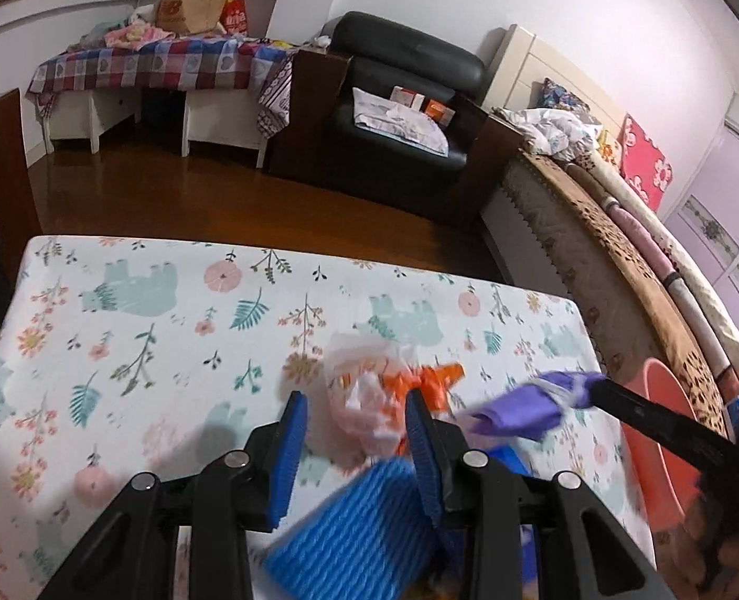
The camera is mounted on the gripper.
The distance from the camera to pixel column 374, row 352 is 6 in.
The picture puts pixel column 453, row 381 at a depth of 7 in.
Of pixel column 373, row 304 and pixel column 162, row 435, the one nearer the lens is pixel column 162, row 435.
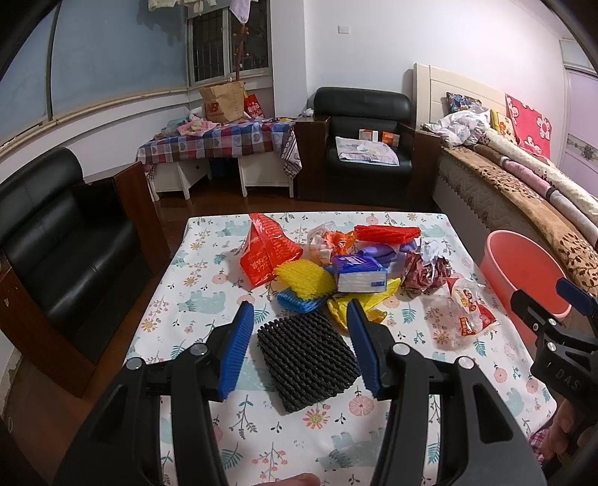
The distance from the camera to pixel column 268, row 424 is 6 in.
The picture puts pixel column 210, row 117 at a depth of 59 in.
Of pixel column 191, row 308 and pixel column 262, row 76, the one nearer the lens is pixel column 191, row 308.
